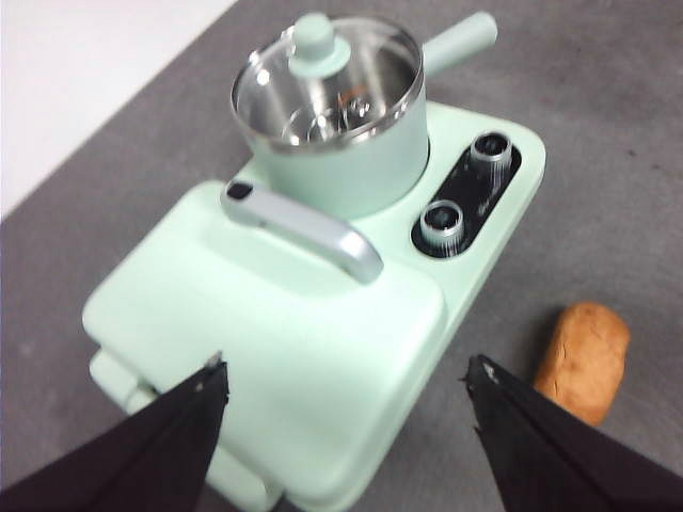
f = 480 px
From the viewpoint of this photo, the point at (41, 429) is 43.9 cm away.
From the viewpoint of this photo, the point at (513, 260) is 43.1 cm away.
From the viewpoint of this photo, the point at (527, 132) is 43.5 cm away.
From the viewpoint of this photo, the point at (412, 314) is 32.2 cm away.
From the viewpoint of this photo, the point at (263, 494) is 29.3 cm away.
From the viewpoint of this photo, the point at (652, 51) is 53.4 cm away.
